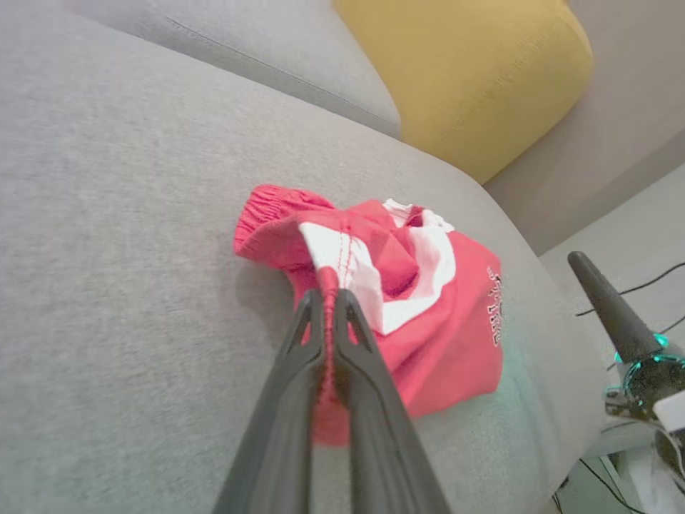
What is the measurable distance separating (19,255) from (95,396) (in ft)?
0.24

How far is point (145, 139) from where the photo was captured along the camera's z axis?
0.23 meters

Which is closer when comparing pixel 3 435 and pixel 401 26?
pixel 3 435

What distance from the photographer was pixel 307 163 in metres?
0.35

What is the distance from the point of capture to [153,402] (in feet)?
0.48

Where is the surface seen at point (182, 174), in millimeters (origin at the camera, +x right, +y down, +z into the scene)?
(-109, -56, 235)

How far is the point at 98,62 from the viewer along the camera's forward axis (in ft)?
0.86

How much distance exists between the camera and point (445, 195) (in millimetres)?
558

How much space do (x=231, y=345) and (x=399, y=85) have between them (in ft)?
2.47

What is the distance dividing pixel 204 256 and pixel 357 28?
33.93 inches

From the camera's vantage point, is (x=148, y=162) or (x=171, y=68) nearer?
(x=148, y=162)

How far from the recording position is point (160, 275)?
181 millimetres

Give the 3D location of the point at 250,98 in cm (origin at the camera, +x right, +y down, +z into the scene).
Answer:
(-9.8, -17.0, 37.5)

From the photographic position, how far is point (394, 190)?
0.44m

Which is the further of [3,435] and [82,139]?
[82,139]

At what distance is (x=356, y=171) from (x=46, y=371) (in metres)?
0.34

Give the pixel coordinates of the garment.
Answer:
[441, 342]

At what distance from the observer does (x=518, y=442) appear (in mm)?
310
